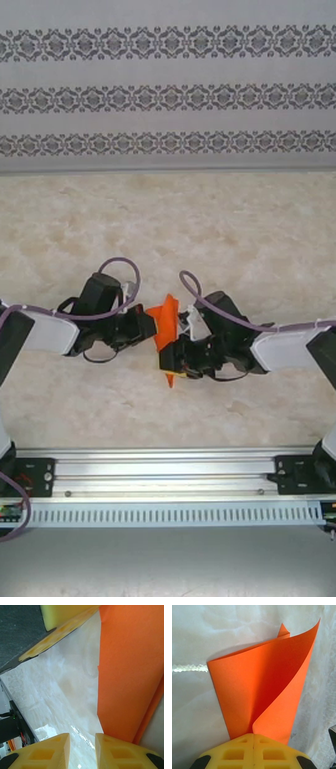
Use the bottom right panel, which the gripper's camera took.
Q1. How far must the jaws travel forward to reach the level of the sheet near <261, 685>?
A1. ~1.3 cm.

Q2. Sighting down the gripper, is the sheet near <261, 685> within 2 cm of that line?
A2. No.

